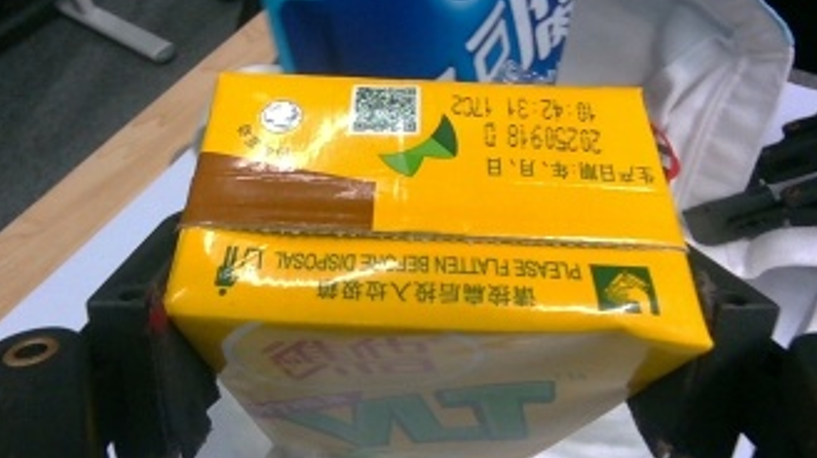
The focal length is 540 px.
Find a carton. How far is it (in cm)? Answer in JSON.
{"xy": [432, 299], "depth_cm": 6.9}
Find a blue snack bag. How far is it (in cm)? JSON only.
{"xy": [402, 1], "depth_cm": 15.6}
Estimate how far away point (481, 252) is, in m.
0.07
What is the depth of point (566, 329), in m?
0.07
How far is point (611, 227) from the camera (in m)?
0.07
